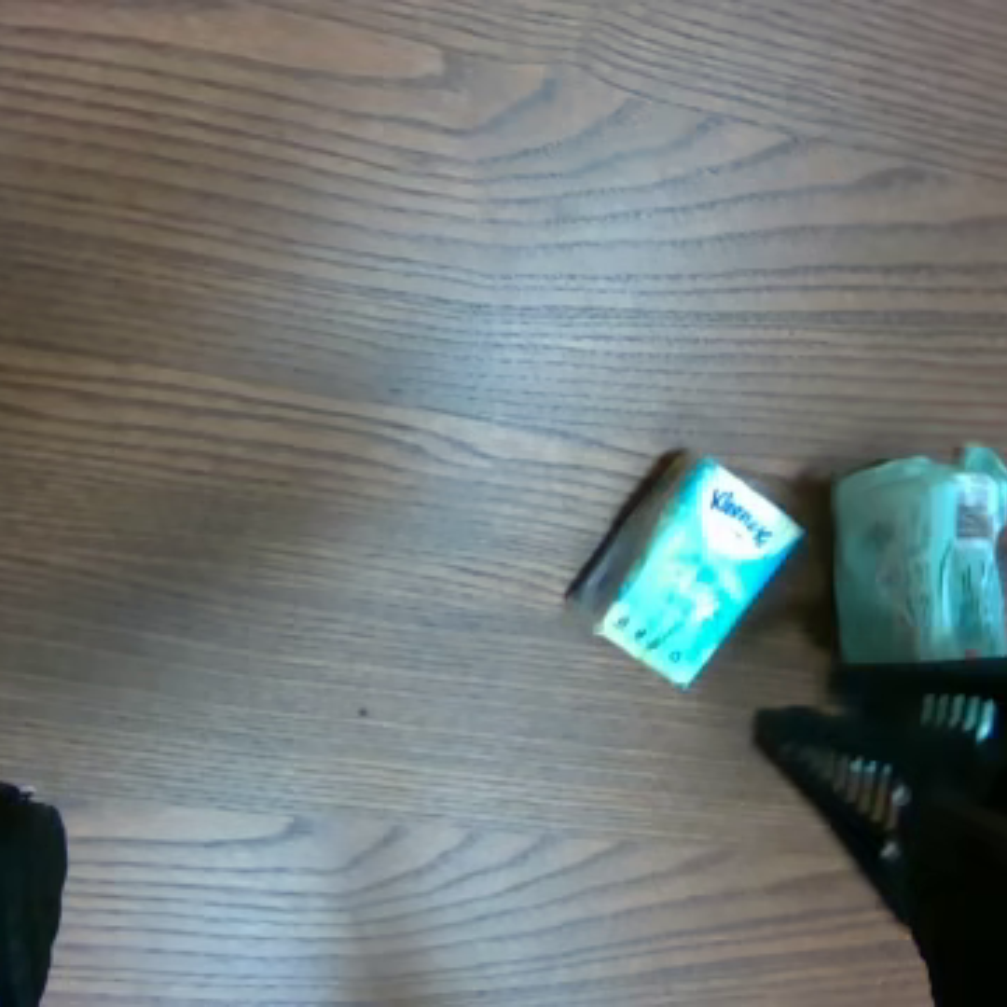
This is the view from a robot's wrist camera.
What's the range from the camera to the teal packet at [700, 544], in millimetres? Number only.
=> 324
What gripper opening do I need for the teal packet at [700, 544], in millimetres? Number only.
=> 73
